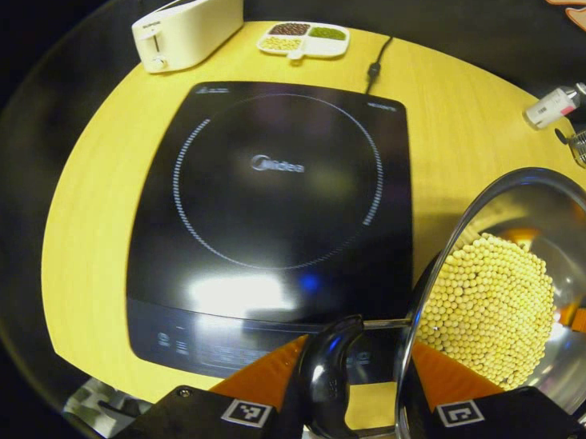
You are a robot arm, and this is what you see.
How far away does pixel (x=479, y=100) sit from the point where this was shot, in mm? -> 338
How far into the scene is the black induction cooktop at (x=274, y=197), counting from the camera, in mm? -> 233
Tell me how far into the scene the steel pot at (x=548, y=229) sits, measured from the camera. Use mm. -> 154
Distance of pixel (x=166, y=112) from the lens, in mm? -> 313
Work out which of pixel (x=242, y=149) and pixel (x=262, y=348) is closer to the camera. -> pixel (x=262, y=348)
